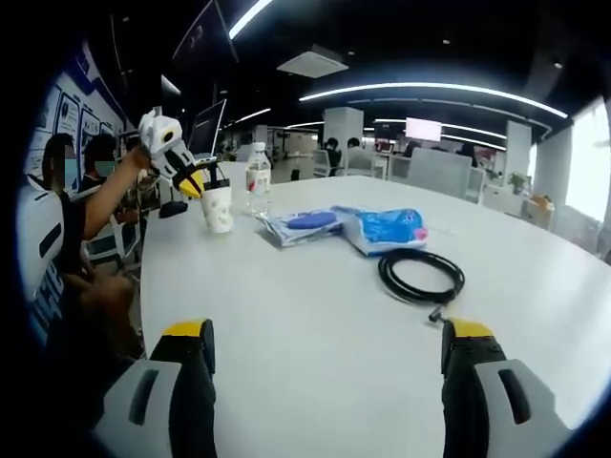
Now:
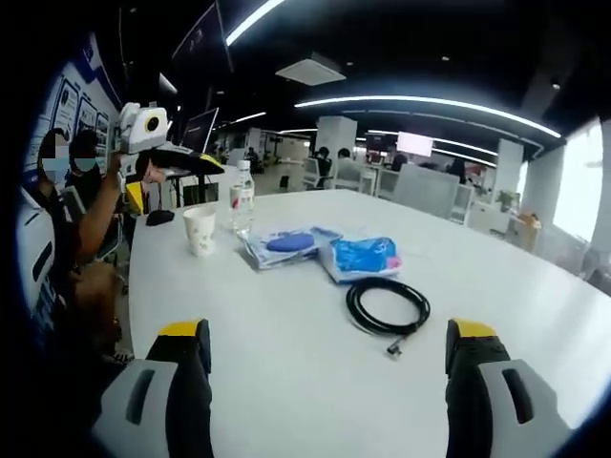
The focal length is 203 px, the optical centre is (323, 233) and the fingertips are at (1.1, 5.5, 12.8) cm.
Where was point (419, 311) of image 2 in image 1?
[454, 280]
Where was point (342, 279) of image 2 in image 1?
[371, 250]
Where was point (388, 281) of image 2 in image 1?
[417, 252]
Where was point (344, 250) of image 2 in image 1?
[370, 222]
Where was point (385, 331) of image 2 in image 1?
[422, 299]
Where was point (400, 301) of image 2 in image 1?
[433, 270]
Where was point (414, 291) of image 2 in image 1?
[446, 261]
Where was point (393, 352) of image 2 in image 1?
[435, 320]
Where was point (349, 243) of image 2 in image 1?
[375, 215]
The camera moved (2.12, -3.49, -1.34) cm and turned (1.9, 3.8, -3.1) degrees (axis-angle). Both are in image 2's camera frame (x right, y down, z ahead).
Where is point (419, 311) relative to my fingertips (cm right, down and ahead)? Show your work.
Match in image 1: (454, 280)
Lens distortion: too large to triangulate
Depth ≈ 27.7 cm
Right of the camera ≈ 15.1 cm
Down from the camera ≈ 12.3 cm
From the fingertips = (right, down, depth) - fingertips = (15.1, 12.3, 27.7) - (1.1, 5.5, 12.8) = (14.0, 6.8, 14.9) cm
Between the fingers? no
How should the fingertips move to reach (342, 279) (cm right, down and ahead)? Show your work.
Match in image 1: (371, 250)
Lens distortion: small
Corrected for the turn = (371, 250) rotated by (-1.9, -3.8, 3.1) degrees = (356, 259)
Parallax in y = 259 - 279 = -20 px
Pixels from centre = 259 - 233 = 26 px
Depth = (focal length * move down - pixels from centre * move ahead) / parallax = (203 * (-3.49) - 26 * (-1.34)) / (-20) = (-708.47 - (-34.84)) / (-20) = -673.63 / (-20) = 33.7 cm
Right of the camera ≈ 3.2 cm
Down from the camera ≈ 7.8 cm
From the fingertips = (right, down, depth) - fingertips = (3.2, 7.8, 33.7) - (1.1, 5.5, 12.8) = (2.1, 2.3, 20.9) cm
Between the fingers? no
